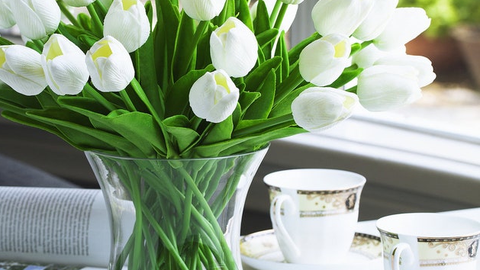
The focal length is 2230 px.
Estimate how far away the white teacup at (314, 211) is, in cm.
176.9
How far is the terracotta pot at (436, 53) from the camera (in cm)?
542.1
